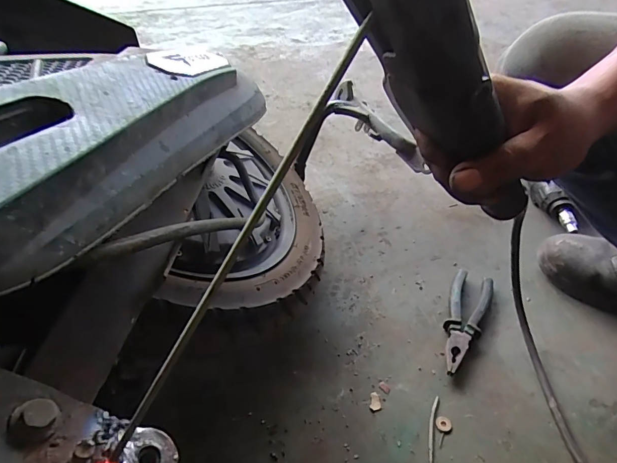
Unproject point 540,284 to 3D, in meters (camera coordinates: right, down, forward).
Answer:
(0.359, 0.082, 0.614)

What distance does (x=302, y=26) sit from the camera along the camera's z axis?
4.705ft

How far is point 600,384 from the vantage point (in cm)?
50.0

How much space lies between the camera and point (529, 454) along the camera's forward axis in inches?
17.47

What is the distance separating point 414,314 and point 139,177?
43.7 centimetres

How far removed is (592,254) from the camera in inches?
22.37

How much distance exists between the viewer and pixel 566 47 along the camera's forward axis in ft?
1.234

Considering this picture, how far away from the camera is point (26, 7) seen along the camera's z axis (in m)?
0.551

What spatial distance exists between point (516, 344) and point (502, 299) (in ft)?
0.246

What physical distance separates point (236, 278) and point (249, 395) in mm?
157

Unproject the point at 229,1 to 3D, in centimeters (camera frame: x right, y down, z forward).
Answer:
(-32.2, -93.4, 165.4)

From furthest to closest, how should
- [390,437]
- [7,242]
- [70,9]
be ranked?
[70,9] → [390,437] → [7,242]

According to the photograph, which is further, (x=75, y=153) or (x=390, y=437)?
(x=390, y=437)

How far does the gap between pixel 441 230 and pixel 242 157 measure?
1.192 ft

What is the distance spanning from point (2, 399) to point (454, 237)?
63.4 centimetres

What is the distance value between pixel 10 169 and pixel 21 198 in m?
0.018

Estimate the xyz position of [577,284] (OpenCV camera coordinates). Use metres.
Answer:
(0.392, 0.077, 0.577)

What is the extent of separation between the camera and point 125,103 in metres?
0.280

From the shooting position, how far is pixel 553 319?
566 millimetres

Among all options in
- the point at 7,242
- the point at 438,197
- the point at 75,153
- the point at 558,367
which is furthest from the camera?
the point at 438,197

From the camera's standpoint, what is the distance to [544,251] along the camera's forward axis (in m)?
0.616

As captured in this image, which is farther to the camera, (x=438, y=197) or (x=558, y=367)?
(x=438, y=197)

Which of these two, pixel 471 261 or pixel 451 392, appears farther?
pixel 471 261
